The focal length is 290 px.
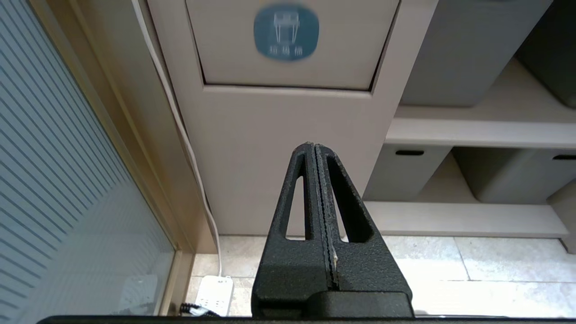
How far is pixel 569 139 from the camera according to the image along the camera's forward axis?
70.4 cm
